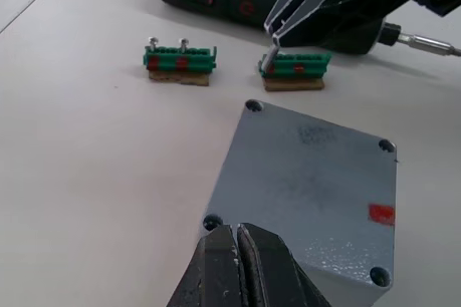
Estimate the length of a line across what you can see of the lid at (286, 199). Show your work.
Actual size ≈ 6.9 cm
Opposite edges: (219, 174), (394, 240)
Size in the image = √((394 − 219)² + (240 − 174)²) = 187 px
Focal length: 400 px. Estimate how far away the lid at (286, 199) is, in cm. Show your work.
Distance from the camera = focal length × actual size / size in the image = 400 × 6.9 / 187 = 14.8 cm
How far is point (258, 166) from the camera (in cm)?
15.6
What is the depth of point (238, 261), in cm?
7.6
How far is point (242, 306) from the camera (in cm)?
6.6
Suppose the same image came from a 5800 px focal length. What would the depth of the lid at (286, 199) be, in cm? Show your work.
Distance from the camera = focal length × actual size / size in the image = 5800 × 6.9 / 187 = 214.0 cm
